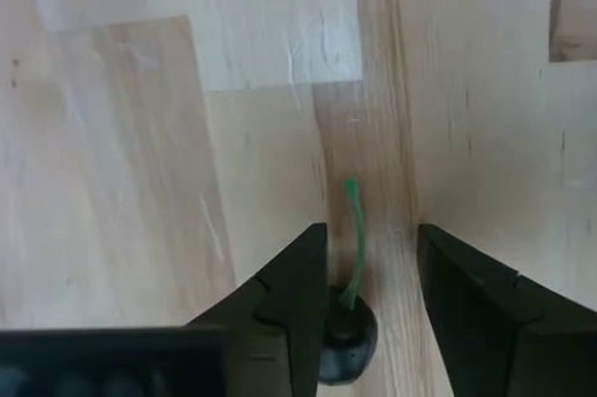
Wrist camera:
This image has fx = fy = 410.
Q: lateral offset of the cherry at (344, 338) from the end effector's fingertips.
Left: 1.1 cm.
